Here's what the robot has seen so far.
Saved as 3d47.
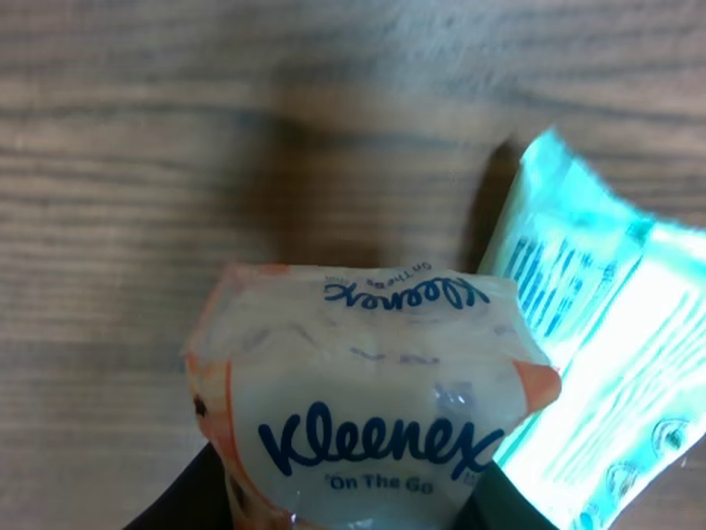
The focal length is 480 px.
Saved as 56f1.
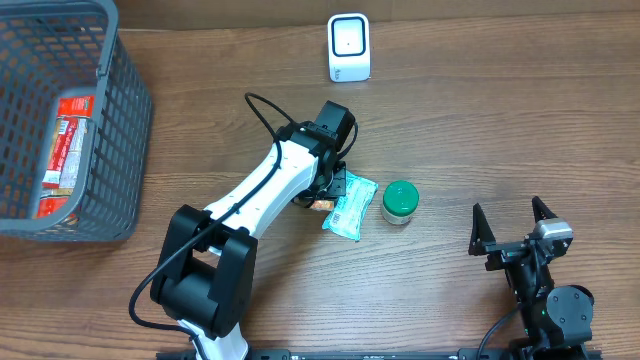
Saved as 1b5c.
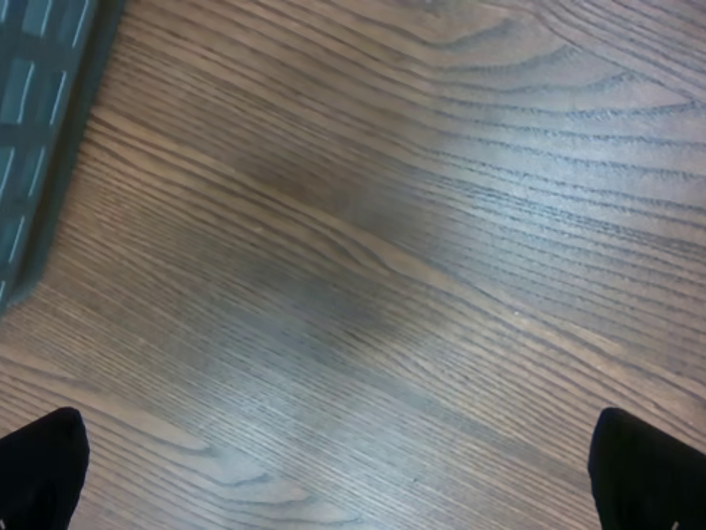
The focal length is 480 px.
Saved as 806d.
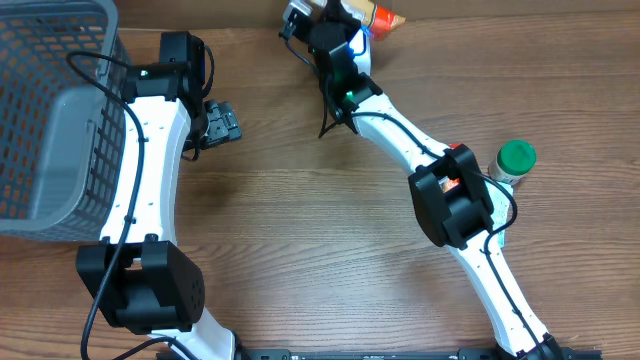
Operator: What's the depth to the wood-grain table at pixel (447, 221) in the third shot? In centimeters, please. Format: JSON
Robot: {"answer_cm": 25.4}
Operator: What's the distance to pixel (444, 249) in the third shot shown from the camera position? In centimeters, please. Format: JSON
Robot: {"answer_cm": 25.7}
